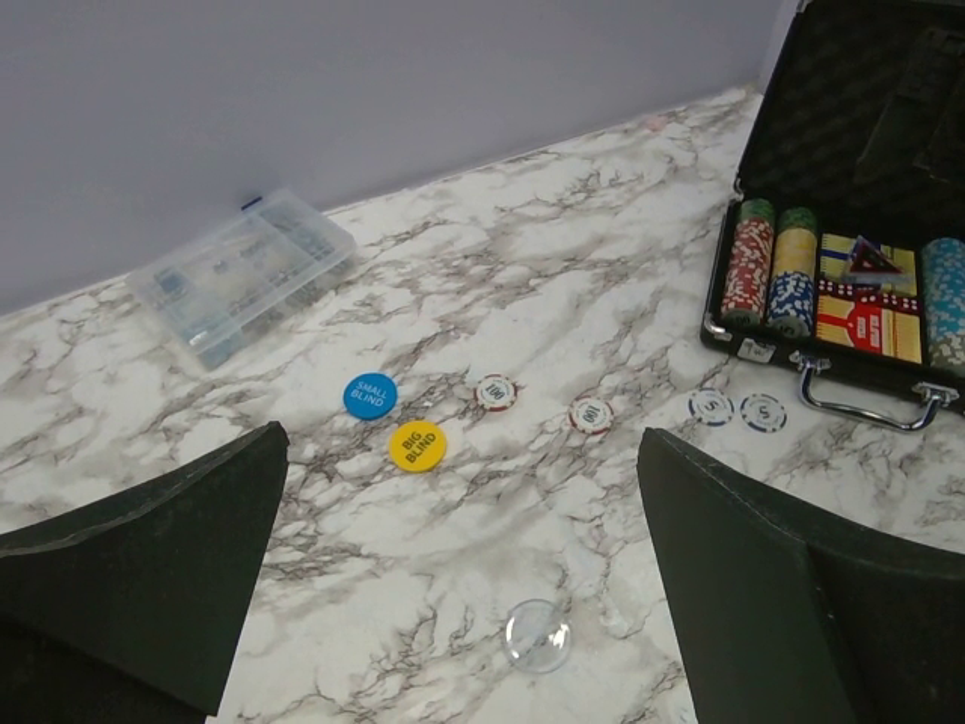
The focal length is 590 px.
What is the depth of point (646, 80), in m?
0.790
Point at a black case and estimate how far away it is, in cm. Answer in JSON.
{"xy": [842, 109], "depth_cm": 57.0}
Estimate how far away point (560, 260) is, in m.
0.658
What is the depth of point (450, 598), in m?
0.444
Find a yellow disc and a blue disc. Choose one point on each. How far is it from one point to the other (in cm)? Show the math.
Yellow disc: pixel (416, 445), depth ≈ 51.7 cm
Blue disc: pixel (370, 398), depth ≈ 54.8 cm
Offset across the image ≈ 6.1 cm
Depth offset = 54.8 − 51.7 = 3.1 cm
Straight-line distance = √(offset across the image² + depth offset²) = √(6.1² + 3.1²) = 6.8 cm
